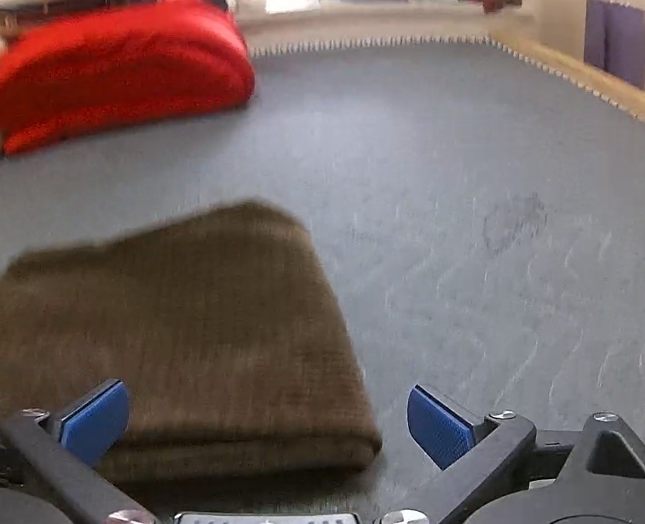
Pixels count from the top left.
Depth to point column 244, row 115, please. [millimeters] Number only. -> 882
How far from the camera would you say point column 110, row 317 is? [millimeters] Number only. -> 344
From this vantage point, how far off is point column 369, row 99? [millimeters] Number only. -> 902
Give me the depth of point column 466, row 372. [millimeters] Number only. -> 346
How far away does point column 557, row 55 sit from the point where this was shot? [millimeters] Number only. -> 1070
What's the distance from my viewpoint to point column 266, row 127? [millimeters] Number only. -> 813
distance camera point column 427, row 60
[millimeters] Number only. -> 1168
